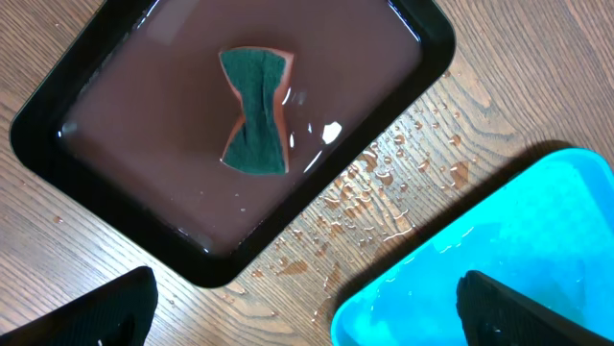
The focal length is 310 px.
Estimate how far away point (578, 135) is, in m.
0.281
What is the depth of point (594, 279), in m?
0.327
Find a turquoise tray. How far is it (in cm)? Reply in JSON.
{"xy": [499, 251], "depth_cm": 30.7}
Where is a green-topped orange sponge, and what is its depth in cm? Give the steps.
Location: (255, 110)
Edges: (256, 47), (256, 174)
Span in the image = 174 - 47 = 127 px
Real span ≈ 9.0 cm
Depth = focal length × real span / span in the image = 310 × 9.0 / 127 = 22.0 cm
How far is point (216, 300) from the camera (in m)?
0.301
